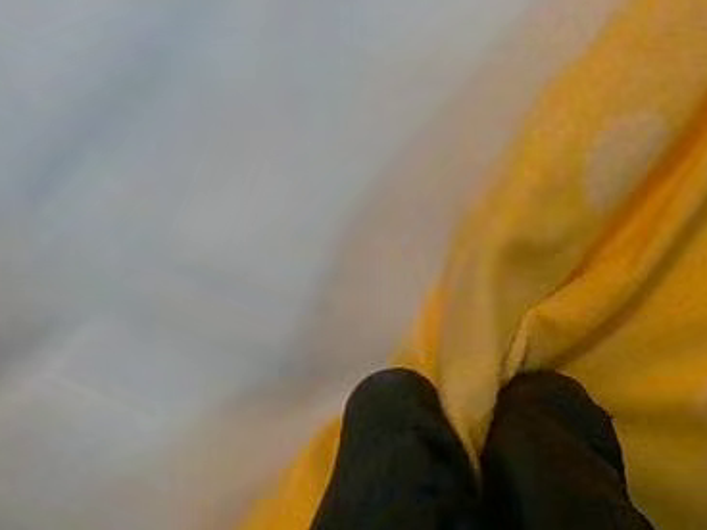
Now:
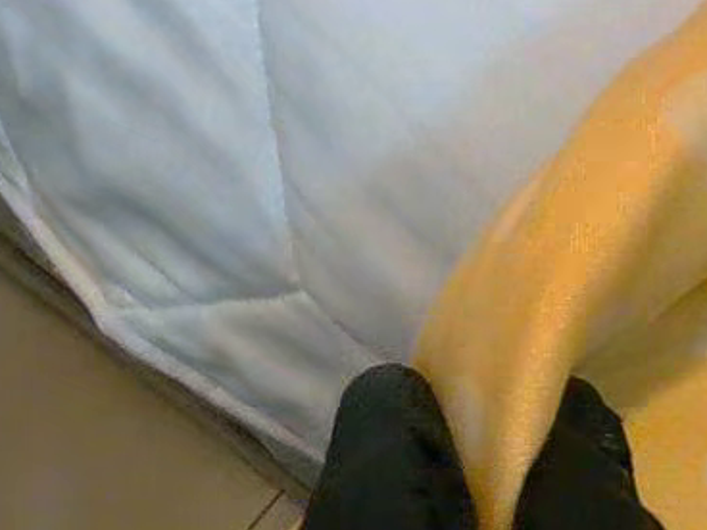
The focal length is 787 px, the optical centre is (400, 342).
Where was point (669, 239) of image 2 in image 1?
moved
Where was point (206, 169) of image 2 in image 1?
out of view
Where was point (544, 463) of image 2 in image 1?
on the gripper
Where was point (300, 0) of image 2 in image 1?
out of view
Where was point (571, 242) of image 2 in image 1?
moved
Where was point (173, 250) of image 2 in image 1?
out of view
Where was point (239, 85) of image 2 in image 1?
out of view
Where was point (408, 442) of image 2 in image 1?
on the gripper
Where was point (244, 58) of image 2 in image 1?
out of view
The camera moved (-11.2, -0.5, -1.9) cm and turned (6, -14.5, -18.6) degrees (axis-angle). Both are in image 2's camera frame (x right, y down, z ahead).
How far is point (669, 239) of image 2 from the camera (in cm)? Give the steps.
Match in image 1: it moved, so can't triangulate
Depth by eye ~ 8.1 cm
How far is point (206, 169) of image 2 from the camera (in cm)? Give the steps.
Match in image 1: out of view, so can't triangulate
Depth by eye ~ 19.0 cm
